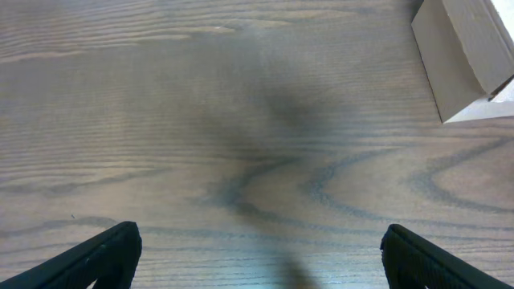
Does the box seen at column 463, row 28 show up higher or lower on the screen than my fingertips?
higher
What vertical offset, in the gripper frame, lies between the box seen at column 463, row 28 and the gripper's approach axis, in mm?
up: 64 mm
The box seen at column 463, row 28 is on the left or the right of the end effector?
right
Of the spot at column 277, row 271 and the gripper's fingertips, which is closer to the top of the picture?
the gripper's fingertips
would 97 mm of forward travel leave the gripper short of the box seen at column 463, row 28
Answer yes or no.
yes
